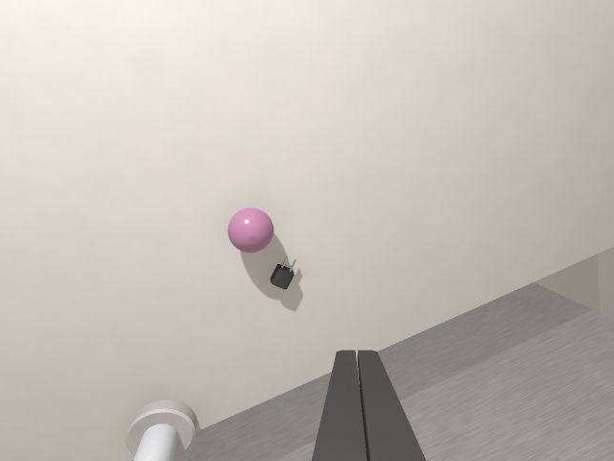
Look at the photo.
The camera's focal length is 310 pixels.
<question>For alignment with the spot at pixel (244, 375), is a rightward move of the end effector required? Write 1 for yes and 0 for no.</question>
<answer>0</answer>
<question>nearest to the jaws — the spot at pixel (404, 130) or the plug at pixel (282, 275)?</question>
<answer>The plug at pixel (282, 275)</answer>
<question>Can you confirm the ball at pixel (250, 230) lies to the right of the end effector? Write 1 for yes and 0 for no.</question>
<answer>0</answer>
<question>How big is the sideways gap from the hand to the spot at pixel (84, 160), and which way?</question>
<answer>29.1 centimeters left</answer>
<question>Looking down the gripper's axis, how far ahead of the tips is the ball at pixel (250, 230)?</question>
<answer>22.9 centimeters</answer>
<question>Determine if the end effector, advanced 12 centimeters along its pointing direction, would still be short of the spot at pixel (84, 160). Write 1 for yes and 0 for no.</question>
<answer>1</answer>
